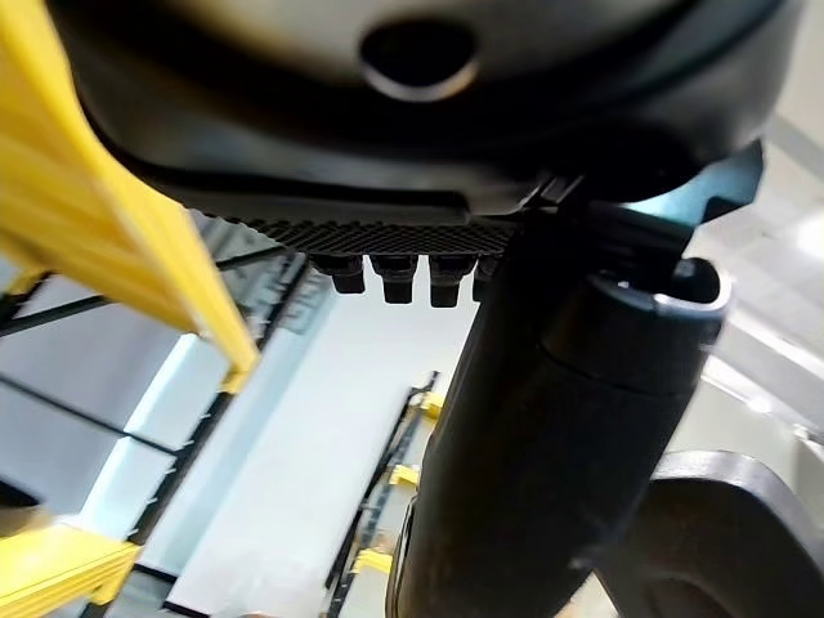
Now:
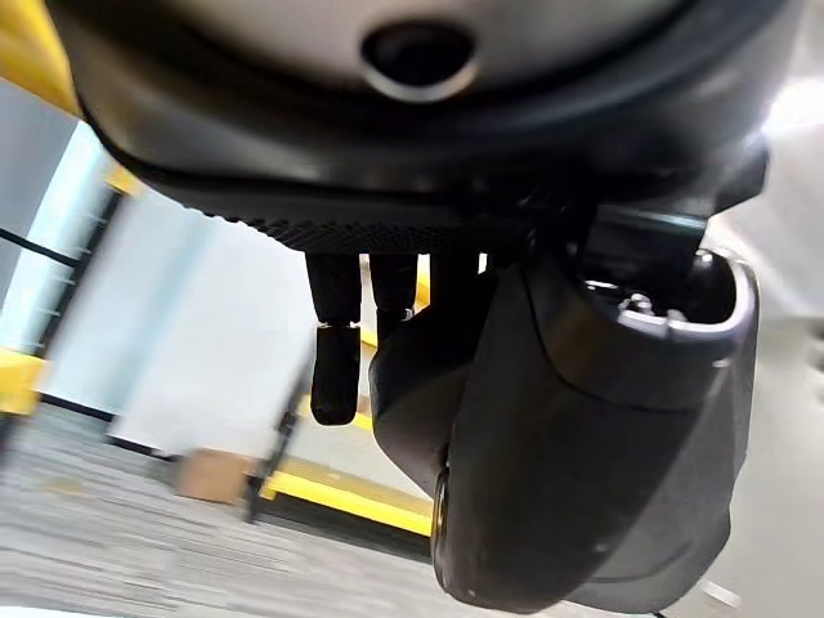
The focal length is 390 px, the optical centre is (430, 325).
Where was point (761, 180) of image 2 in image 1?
on the gripper
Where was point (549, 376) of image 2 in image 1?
on the gripper
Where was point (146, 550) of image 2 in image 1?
out of view
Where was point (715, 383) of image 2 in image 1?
on the gripper
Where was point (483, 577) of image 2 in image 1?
on the gripper
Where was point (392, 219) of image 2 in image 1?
on the gripper
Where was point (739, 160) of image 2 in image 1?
on the gripper
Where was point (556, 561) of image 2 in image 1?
on the gripper
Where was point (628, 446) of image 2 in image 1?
on the gripper
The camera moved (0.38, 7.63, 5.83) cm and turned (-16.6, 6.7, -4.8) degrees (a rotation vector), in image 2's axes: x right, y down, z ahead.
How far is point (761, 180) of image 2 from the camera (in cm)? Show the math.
Match in image 1: it moves with the camera, so can't triangulate
Depth ≈ 6.5 cm
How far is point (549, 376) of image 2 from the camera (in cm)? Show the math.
Match in image 1: it moves with the camera, so can't triangulate
Depth ≈ 6.8 cm
